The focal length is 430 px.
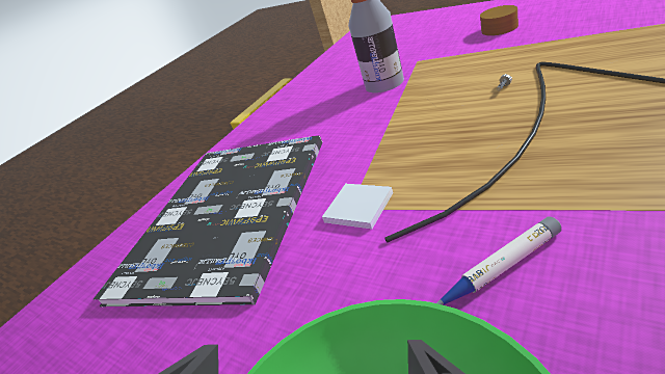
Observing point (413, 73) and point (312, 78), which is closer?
point (413, 73)

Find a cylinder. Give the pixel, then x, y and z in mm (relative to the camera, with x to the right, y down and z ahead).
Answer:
[499,20], at (219, -219, 559)

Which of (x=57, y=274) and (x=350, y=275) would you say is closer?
(x=350, y=275)

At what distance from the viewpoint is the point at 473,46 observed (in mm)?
566

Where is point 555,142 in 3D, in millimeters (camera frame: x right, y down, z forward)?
(185, -37, 354)

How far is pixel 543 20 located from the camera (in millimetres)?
566

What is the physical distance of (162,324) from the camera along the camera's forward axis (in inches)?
12.58

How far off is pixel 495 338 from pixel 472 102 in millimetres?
304

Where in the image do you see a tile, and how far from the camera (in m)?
(357, 206), 0.353 m

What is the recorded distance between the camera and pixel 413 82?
0.529 m

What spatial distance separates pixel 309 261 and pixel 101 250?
0.781 ft

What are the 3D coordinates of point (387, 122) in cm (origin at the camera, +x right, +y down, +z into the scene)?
(6.0, -7.1, 46.9)

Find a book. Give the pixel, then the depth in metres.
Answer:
(217,230), 0.380 metres

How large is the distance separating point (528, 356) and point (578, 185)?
17.0 centimetres

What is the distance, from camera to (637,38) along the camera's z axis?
452 mm

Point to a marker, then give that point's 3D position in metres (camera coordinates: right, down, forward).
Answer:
(503, 259), at (0.105, 0.044, 0.261)

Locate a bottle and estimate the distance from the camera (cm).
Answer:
(375, 46), 50.1 cm

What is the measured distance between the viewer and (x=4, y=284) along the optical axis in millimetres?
2134

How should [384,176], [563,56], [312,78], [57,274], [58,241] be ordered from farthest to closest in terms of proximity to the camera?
1. [58,241]
2. [57,274]
3. [312,78]
4. [563,56]
5. [384,176]

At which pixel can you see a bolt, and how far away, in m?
(504,81), 0.447 m

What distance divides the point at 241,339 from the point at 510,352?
172 millimetres

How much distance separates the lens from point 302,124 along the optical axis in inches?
20.80

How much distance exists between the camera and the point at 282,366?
22.8 cm
